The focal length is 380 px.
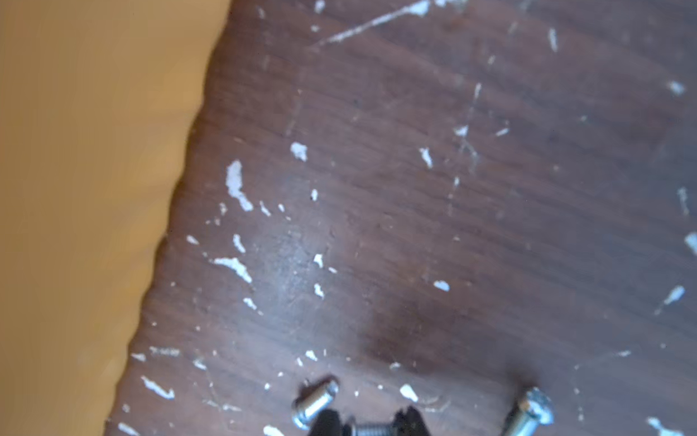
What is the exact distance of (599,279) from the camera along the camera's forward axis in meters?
0.093

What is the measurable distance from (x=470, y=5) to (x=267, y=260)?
0.248 feet

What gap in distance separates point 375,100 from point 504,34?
0.100 ft

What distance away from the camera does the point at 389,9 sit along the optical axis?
3.22 inches

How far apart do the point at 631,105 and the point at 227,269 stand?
106 millimetres

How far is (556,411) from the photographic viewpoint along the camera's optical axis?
0.347 feet

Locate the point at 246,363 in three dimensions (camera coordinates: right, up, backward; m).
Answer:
(-0.031, -0.042, -0.115)

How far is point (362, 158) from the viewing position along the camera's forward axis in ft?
0.302

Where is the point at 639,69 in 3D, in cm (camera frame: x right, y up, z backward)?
(6.2, 3.0, -7.9)

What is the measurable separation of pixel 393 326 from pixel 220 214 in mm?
55

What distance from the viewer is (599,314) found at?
0.313 ft

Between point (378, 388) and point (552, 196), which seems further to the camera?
point (378, 388)

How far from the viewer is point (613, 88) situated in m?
0.080

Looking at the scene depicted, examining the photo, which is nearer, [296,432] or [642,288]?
[642,288]

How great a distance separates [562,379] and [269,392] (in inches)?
3.41

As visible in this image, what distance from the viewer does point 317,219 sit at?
0.098 metres

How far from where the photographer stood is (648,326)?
0.311 feet

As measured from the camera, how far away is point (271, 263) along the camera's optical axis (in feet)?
0.341

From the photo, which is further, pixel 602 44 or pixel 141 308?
pixel 141 308

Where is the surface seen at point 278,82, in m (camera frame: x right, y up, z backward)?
(-0.016, 0.030, -0.090)

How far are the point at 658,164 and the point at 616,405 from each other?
64 millimetres
